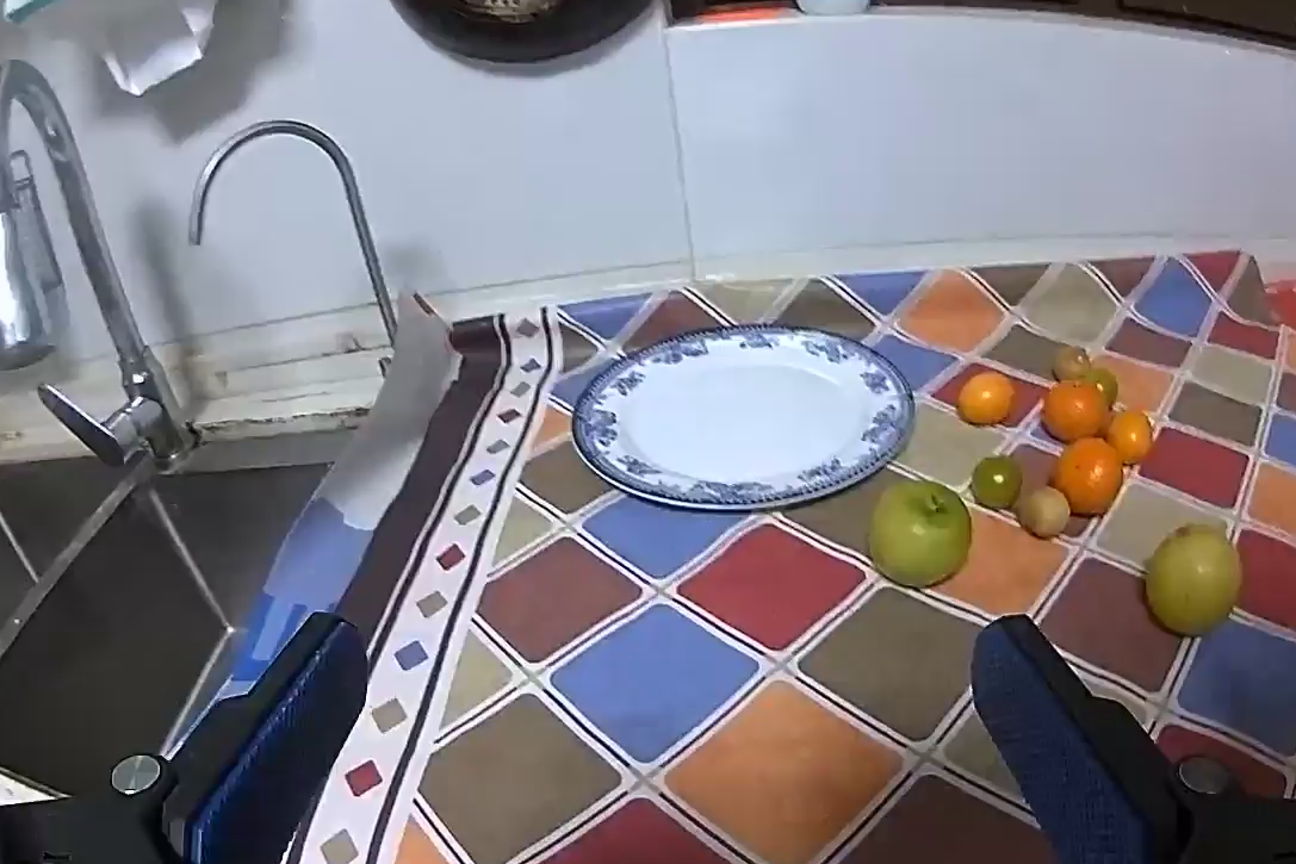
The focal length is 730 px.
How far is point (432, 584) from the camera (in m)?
0.372
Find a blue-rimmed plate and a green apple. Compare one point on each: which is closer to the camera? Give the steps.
Blue-rimmed plate: at (744, 414), depth ≈ 48.0 cm
Green apple: at (919, 533), depth ≈ 30.9 cm
Compare the depths: 30.9 < 48.0
Answer: green apple
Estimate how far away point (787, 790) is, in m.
0.247
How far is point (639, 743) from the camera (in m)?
0.274
